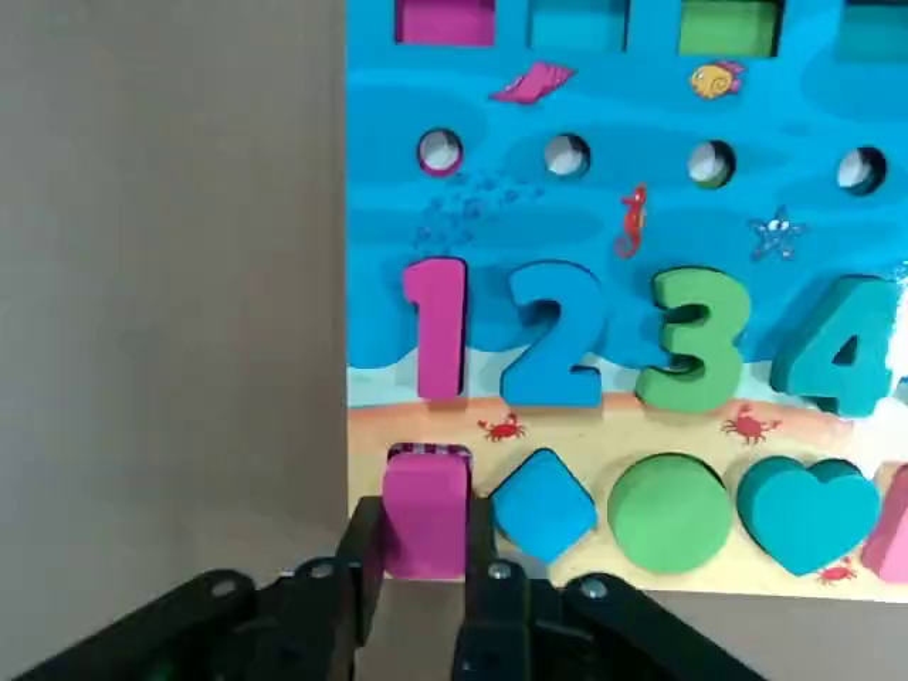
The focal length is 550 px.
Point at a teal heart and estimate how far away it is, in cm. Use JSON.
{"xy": [812, 514], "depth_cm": 15.1}
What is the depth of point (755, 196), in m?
0.139
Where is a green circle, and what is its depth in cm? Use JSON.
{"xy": [670, 504], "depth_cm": 15.2}
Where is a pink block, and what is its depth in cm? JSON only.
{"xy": [423, 488], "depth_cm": 14.7}
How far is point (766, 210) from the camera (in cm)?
14.0
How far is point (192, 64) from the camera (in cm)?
14.3
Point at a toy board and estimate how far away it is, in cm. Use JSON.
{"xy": [629, 213], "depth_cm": 14.1}
